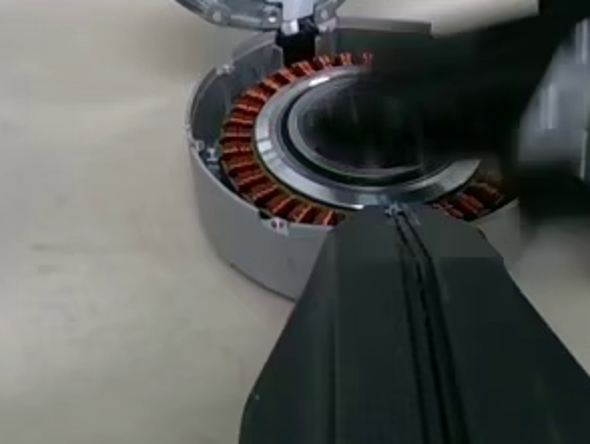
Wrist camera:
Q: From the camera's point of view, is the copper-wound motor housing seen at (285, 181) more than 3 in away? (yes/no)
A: yes
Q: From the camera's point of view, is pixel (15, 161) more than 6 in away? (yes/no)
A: yes
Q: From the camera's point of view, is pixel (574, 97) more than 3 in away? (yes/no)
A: yes
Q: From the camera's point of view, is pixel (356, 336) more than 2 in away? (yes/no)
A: yes
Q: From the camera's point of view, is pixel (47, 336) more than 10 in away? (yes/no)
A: no
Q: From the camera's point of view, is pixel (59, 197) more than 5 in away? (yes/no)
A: yes
